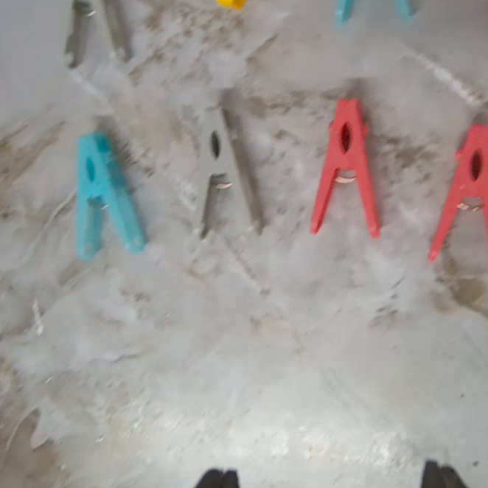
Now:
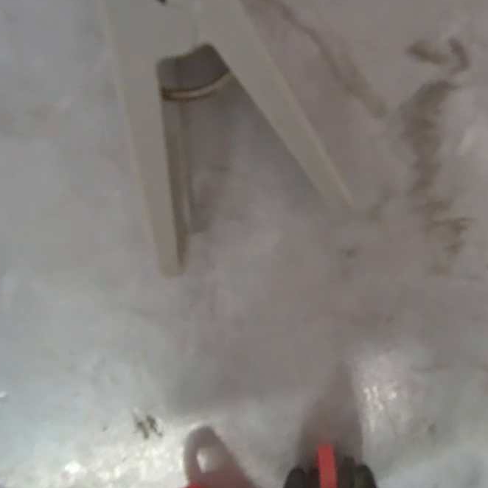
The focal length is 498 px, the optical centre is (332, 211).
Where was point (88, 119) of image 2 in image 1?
out of view
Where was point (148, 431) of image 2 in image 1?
out of view
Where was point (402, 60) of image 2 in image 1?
out of view
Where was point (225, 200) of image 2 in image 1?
out of view
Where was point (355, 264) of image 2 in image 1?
out of view
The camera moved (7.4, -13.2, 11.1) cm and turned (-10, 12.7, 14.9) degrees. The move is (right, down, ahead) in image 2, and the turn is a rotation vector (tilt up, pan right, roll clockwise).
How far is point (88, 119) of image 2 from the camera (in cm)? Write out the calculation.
Same point in image 1: out of view, so can't triangulate
Depth by eye ≈ 7.5 cm
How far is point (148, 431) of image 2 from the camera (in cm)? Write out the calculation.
Same point in image 1: out of view, so can't triangulate
Depth by eye ≈ 9.1 cm
